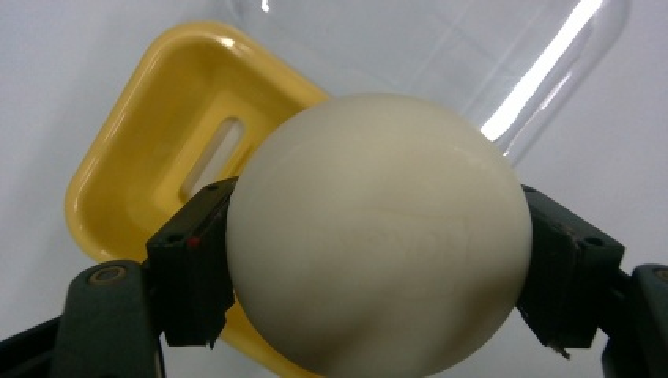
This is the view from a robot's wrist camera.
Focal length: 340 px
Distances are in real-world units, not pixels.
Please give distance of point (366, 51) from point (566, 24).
3.3 inches
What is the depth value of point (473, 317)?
2.9 inches
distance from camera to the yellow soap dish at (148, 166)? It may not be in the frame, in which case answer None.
5.5 inches
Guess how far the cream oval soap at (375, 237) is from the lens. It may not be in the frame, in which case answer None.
2.7 inches
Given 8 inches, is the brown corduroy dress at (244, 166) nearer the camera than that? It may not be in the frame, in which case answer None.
None
